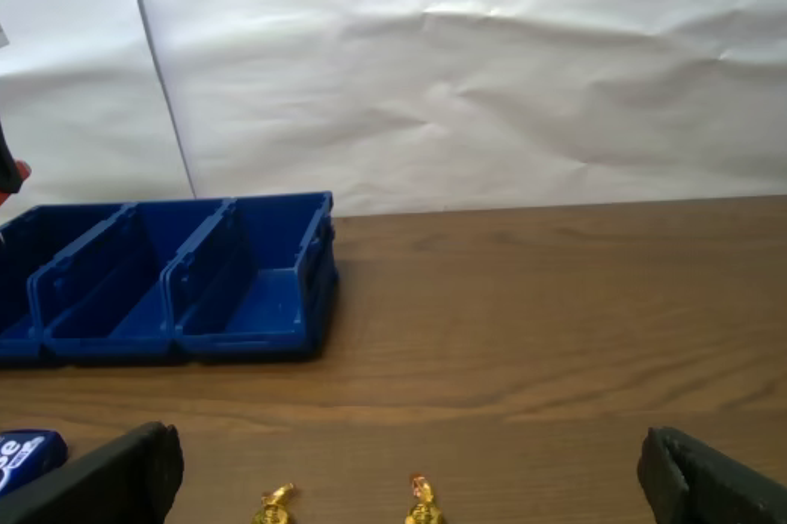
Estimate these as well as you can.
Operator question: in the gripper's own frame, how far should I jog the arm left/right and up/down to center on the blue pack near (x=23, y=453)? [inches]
9.1 in to the left / 6.0 in down

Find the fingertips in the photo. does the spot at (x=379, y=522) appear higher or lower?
Lower

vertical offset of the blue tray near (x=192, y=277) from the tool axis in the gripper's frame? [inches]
4.2 in down

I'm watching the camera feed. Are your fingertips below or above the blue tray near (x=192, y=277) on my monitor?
Below

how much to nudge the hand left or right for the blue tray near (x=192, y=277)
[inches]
6.9 in to the left

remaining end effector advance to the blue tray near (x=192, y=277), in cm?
About 25.6 cm

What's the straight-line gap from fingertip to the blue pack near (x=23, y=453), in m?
About 0.303 m

